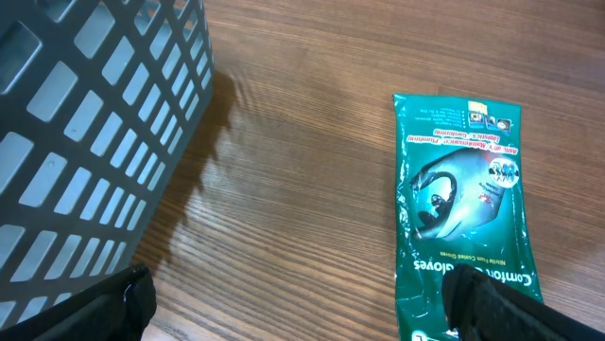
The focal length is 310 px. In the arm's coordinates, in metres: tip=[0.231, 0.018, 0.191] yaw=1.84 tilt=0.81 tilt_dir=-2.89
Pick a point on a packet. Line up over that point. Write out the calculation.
Packet: at (458, 195)
Going straight down, the gripper lands at: (298, 283)
Gap right in the picture ≈ 0.158 m
Gap up in the picture ≈ 0.082 m
Picture right, in the arm's axes = (cos(yaw), sin(yaw)) = (cos(1.84), sin(1.84)) = (-0.266, 0.964)
Picture up, in the arm's axes = (-sin(yaw), cos(yaw)) = (-0.964, -0.266)
Move = gap right × picture right + gap up × picture up = 0.158 × (-0.266, 0.964) + 0.082 × (-0.964, -0.266) = (-0.121, 0.131) m
Goal = tip + move = (0.231, 0.018) + (-0.121, 0.131) = (0.110, 0.149) m
Length of the move = √((-0.121)² + 0.131²) = 0.178 m
Lined up before the move (within 0.02 m)? 0.178 ≥ 0.02, so no
